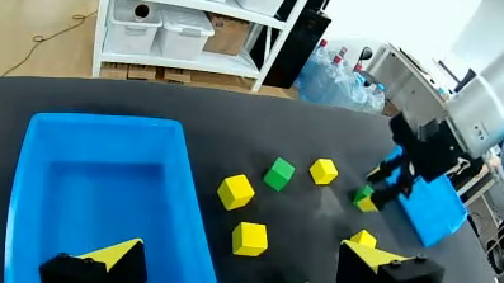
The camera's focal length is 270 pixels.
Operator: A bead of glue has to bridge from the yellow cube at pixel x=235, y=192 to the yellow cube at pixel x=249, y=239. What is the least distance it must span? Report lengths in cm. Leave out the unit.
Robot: 2.9
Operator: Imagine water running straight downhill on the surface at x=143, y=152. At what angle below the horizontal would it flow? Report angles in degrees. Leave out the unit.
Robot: 89
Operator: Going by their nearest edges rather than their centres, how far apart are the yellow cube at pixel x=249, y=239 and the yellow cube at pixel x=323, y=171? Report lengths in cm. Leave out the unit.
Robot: 15.8
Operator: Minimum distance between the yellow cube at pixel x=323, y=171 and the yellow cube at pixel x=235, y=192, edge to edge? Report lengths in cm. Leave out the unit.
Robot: 13.9
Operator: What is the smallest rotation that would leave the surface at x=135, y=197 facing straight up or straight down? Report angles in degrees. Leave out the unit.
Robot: 1
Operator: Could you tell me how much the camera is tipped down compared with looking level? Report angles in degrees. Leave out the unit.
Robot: 40
